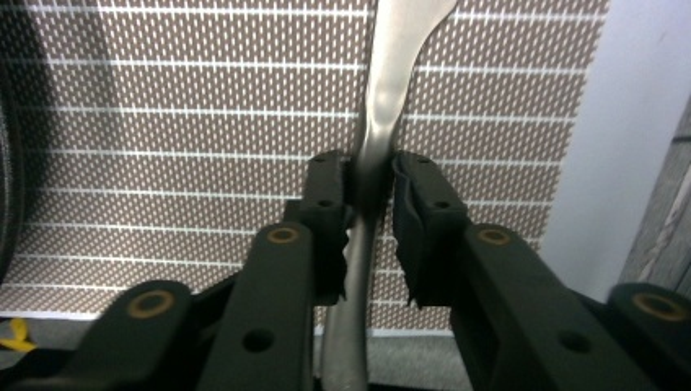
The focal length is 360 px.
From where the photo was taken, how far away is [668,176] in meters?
0.11

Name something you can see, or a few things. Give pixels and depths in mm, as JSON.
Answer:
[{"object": "utensil", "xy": [390, 74], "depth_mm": 94}, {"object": "striped mat", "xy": [163, 123], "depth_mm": 102}]

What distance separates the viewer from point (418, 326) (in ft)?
0.44

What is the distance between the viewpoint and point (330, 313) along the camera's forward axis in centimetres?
11.5

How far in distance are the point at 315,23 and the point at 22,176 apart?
0.08 m

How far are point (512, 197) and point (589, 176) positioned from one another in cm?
2.3

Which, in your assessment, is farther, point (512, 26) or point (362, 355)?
point (362, 355)

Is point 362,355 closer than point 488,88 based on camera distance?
No

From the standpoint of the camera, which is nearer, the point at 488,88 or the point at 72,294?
the point at 488,88

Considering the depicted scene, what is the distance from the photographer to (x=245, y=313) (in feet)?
0.17

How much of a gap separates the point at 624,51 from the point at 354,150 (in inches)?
2.99

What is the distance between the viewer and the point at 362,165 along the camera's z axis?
0.10 metres

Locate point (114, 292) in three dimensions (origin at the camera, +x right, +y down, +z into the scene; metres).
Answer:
(-0.085, 0.036, 0.129)

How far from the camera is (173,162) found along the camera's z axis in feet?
0.35

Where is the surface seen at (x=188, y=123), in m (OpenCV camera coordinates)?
(-0.046, -0.021, 0.102)

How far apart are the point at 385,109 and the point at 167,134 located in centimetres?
6.4

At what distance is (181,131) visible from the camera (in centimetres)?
10.3

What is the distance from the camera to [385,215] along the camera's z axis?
0.11 metres
